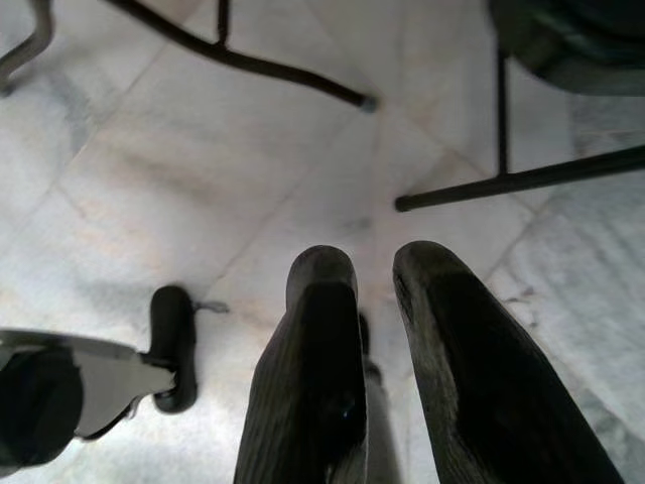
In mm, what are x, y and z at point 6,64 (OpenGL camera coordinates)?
(-476, 264, -610)

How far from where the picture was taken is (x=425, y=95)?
63.3 centimetres

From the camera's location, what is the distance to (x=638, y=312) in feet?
1.998

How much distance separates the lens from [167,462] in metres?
0.638

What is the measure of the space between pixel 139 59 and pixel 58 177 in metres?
0.234

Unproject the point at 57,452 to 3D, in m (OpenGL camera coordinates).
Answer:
(-0.210, -0.169, -0.322)

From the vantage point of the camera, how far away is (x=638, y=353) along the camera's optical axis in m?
0.626

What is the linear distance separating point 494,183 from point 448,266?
1.494ft

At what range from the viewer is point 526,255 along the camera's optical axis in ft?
2.042

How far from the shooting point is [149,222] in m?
0.650

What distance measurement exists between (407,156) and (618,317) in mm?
406

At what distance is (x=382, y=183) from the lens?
0.633 m

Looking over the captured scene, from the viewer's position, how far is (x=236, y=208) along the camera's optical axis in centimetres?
64.5

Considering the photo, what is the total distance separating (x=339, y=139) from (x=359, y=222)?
0.440 ft
